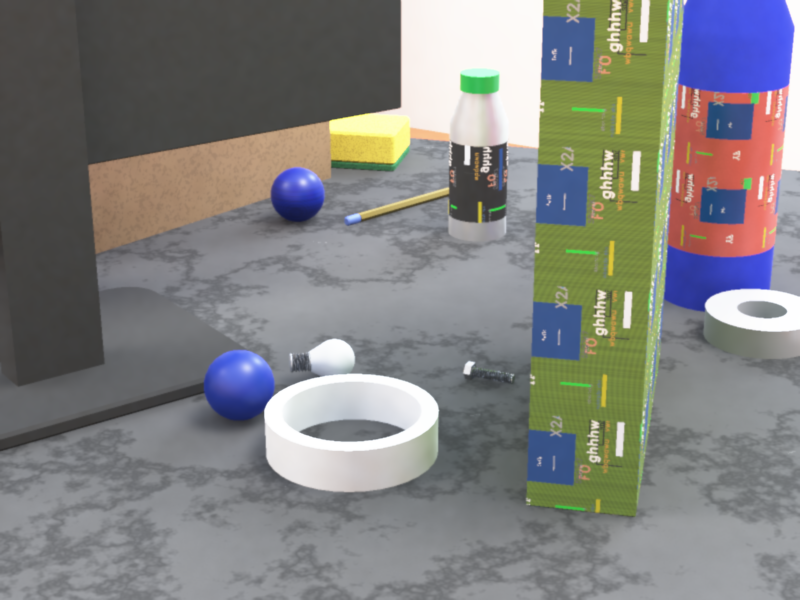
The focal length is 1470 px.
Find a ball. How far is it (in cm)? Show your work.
Position in the image: (297, 194)
Edge pixels: (278, 175), (316, 213)
Size in pixels = sqrt((316 - 278)^2 + (213 - 175)^2) = 54 px
Physical size: about 4.2 cm
Depth = focal length * physical size / size in pixels = 1470 * 4.2 / 54 = 114.3 cm
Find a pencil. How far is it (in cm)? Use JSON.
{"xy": [396, 207], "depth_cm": 118.6}
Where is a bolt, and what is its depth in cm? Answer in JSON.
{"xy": [486, 374], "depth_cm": 88.1}
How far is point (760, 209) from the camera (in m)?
0.965
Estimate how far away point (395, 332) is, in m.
0.956
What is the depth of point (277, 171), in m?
1.226
